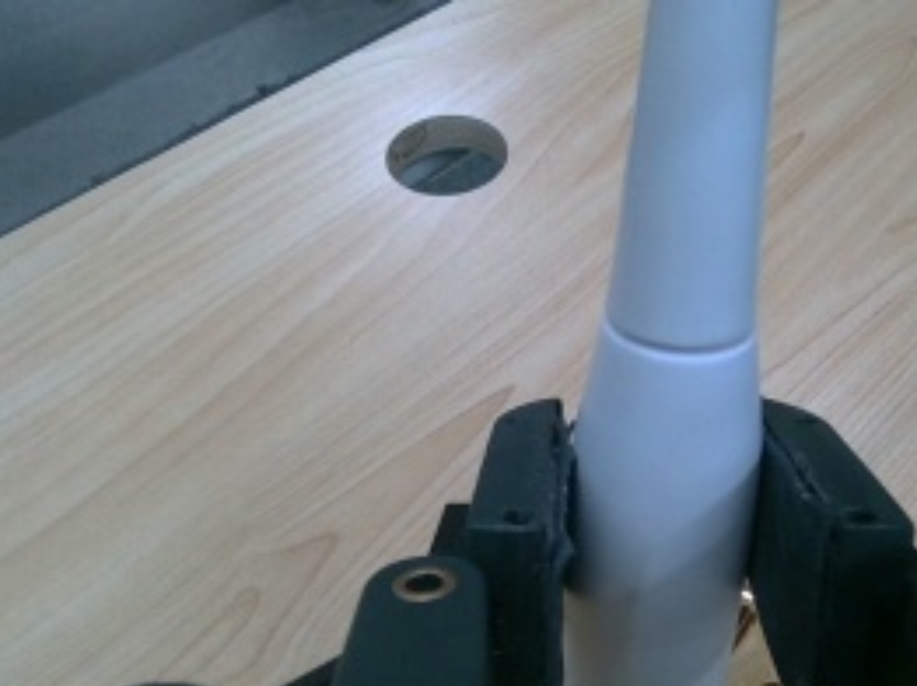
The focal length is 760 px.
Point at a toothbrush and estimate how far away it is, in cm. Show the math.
Position in the image: (670, 432)
Opposite edges: (580, 415), (761, 425)
Span in pixels = √((761 - 580)² + (425 - 415)²) = 181 px
True span ≈ 2.1 cm
Distance from the camera = focal length × true span / span in pixels = 760 × 2.1 / 181 = 8.8 cm
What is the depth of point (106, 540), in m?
0.217
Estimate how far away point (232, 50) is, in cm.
126.0
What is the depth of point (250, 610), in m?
0.207
